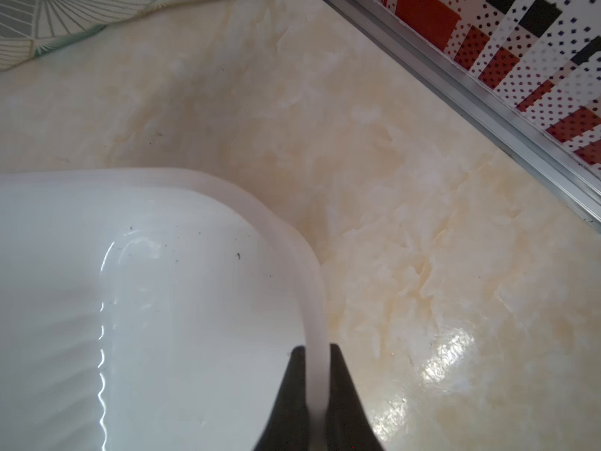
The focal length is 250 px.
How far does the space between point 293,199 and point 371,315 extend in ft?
0.363

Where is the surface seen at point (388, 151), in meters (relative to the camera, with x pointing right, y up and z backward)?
(0.076, 0.059, -0.211)

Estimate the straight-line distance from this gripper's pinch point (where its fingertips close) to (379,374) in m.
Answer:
0.127

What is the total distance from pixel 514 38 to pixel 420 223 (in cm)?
16.5

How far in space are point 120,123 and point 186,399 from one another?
0.250 meters

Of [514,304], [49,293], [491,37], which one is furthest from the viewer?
[491,37]

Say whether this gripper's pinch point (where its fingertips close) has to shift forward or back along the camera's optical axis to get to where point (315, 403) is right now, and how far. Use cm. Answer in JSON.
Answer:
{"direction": "back", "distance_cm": 2.6}

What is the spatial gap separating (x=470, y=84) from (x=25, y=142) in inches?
18.24

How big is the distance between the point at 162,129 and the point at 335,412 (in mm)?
269

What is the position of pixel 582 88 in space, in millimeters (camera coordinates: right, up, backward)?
(224, 101, -186)

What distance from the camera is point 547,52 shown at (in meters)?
0.187

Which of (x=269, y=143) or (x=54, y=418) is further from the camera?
(x=269, y=143)

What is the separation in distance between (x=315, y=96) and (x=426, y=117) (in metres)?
0.098

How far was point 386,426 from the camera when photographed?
18.9cm

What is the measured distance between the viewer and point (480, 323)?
0.185m

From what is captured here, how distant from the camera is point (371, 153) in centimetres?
21.3

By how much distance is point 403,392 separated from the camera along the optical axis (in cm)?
18.9

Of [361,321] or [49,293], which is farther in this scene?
[361,321]

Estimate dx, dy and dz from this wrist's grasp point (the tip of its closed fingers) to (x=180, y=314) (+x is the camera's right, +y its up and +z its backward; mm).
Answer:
(-68, 6, -40)

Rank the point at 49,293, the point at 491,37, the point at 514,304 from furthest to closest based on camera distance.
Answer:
the point at 491,37 → the point at 514,304 → the point at 49,293

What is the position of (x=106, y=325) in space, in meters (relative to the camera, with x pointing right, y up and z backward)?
(-0.100, -0.048, -0.137)

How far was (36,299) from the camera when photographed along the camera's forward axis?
0.117 meters

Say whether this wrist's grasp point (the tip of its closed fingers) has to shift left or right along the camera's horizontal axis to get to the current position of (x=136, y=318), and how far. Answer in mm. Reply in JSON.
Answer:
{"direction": "left", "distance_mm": 91}

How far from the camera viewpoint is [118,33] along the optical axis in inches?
10.67

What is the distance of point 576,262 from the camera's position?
0.177 m

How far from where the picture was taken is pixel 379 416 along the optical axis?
190mm
